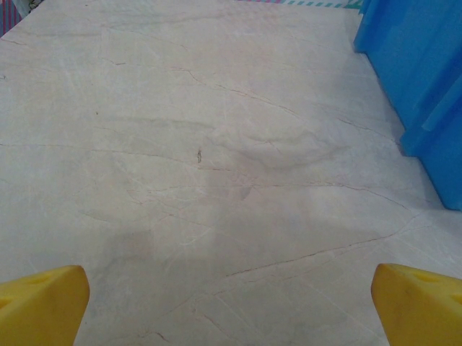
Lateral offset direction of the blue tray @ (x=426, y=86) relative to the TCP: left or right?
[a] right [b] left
[a] right
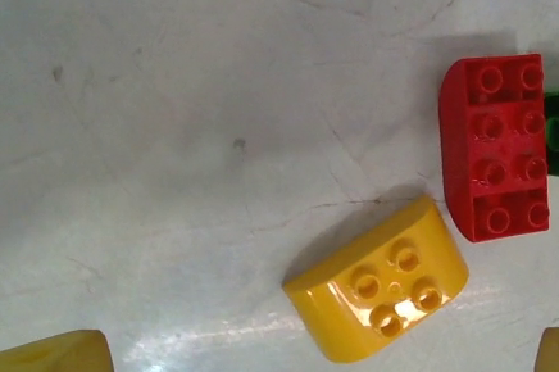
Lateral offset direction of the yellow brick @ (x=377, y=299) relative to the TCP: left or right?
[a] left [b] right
[b] right
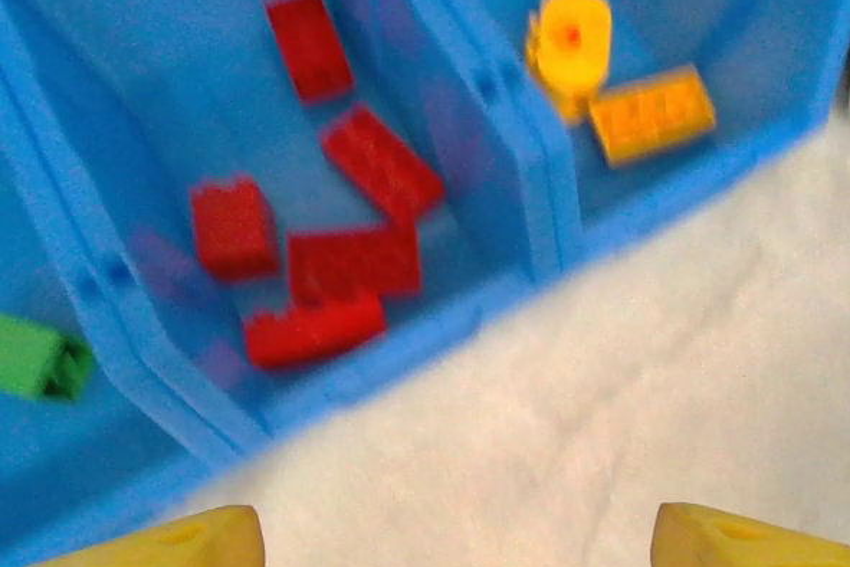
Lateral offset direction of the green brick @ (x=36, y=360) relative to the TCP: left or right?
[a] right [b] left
[b] left
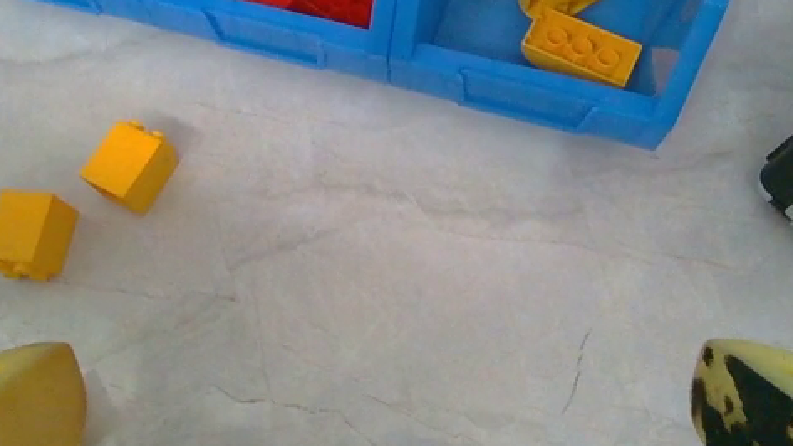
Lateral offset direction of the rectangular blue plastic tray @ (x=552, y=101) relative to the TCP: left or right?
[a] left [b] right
[b] right
